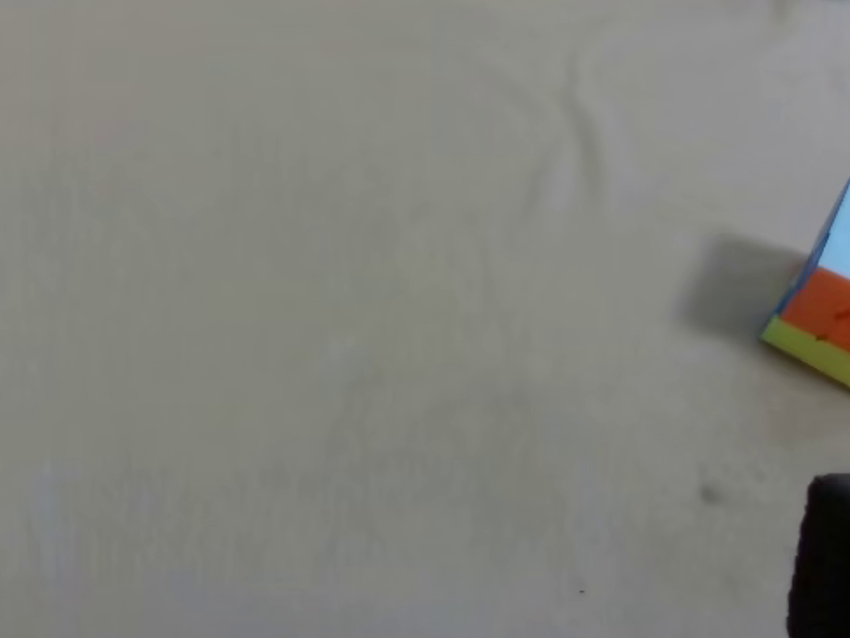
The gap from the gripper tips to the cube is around 13 in.
